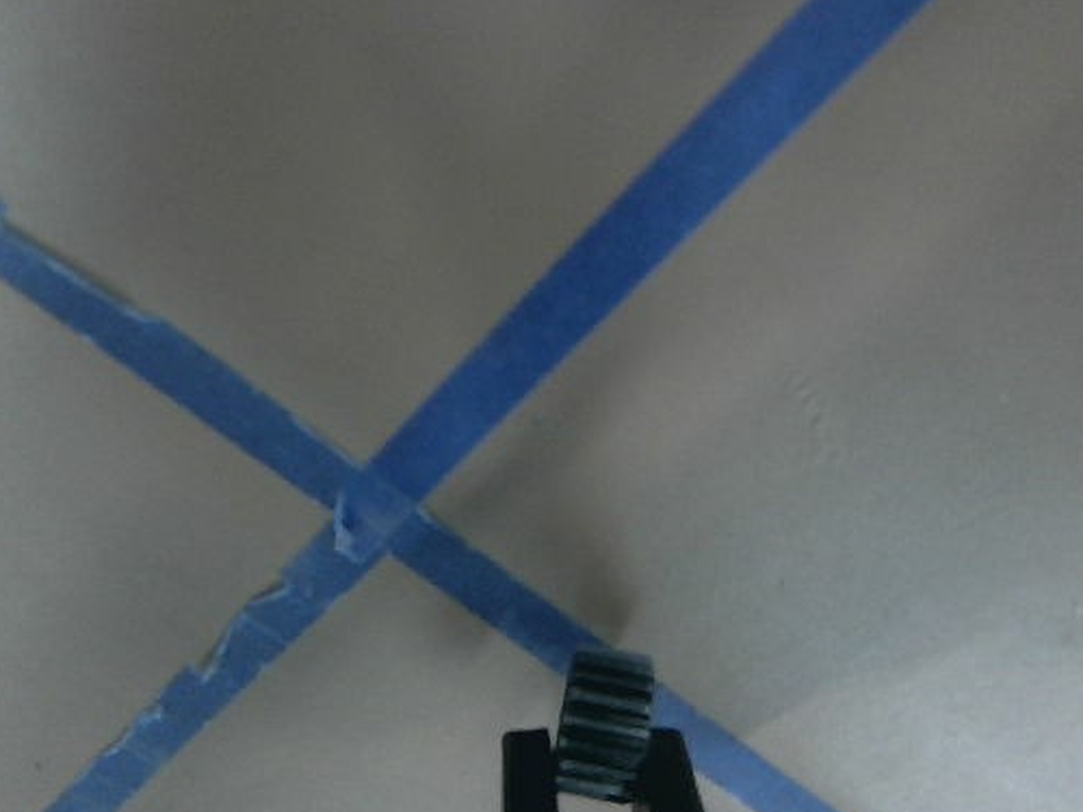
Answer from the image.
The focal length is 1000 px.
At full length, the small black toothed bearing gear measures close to 2 cm.
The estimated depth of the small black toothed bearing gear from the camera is 15 cm.
